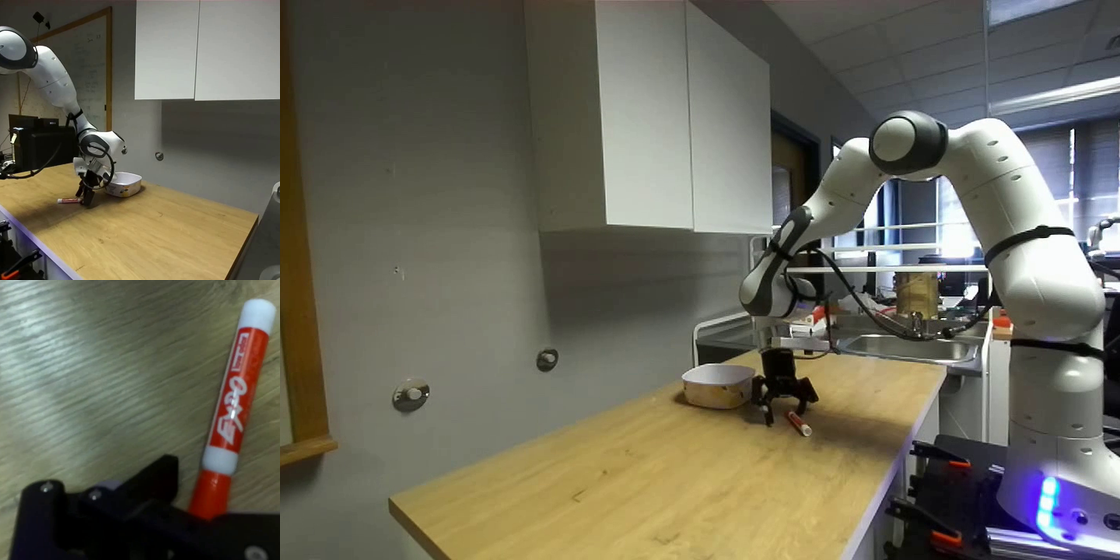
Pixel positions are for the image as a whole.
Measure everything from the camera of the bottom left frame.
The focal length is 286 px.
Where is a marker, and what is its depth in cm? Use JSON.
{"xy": [234, 405], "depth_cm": 13.9}
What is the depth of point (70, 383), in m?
0.141
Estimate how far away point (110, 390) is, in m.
0.145
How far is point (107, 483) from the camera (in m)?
0.134
